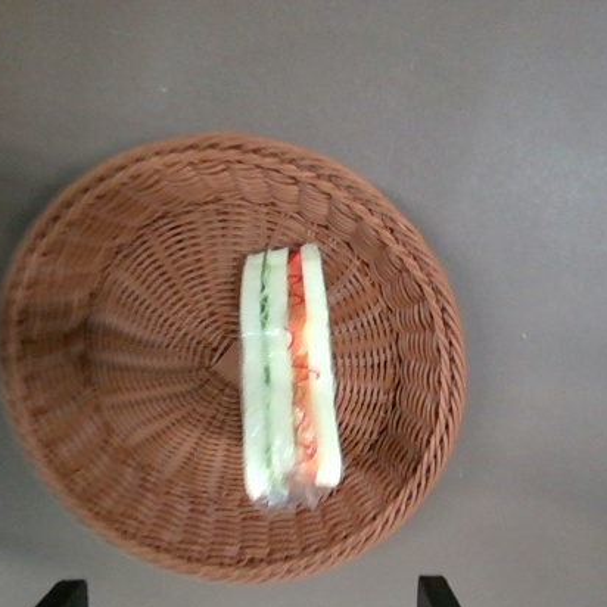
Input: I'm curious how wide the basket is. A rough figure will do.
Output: The basket: about 285 mm.
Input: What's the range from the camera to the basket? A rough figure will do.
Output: 390 mm or so.
